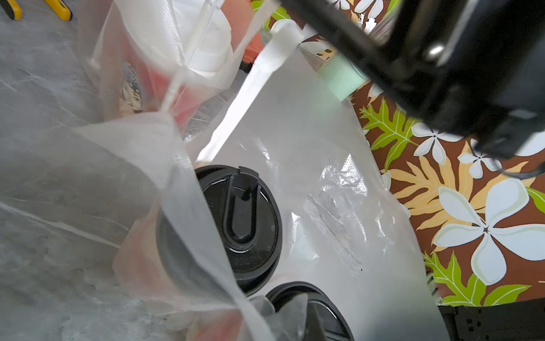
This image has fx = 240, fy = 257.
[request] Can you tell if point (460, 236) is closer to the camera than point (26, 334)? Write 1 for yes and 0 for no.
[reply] 0
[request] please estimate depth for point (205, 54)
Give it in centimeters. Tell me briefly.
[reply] The depth of point (205, 54) is 21.1 centimetres.
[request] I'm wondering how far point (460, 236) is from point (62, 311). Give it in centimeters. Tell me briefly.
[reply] Going straight from point (62, 311) to point (460, 236) covers 81.7 centimetres.
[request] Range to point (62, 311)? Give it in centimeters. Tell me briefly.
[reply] Judging by eye, point (62, 311) is 23.5 centimetres from the camera.
